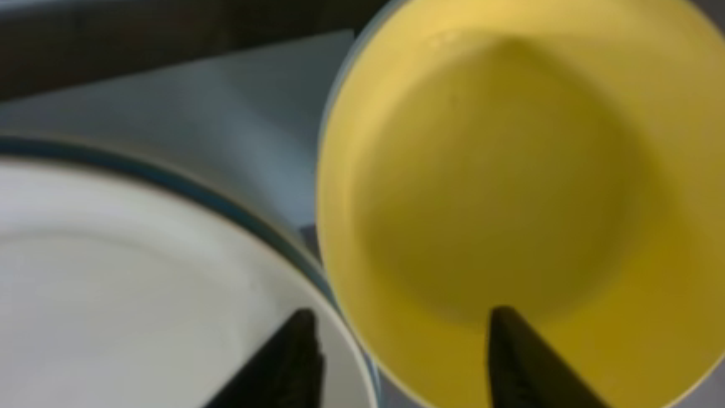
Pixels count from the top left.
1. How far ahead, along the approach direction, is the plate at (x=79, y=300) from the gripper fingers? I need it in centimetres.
Something like 6.9 cm.
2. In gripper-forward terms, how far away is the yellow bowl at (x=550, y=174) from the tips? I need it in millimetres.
Roughly 97 mm.
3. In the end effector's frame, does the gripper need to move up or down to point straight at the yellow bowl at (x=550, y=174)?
The gripper should go down.
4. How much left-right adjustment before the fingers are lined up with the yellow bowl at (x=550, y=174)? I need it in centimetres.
Just about 5.0 cm to the right.
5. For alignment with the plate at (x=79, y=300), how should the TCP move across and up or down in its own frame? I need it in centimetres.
Shift 11.1 cm to the left and 5.5 cm down.
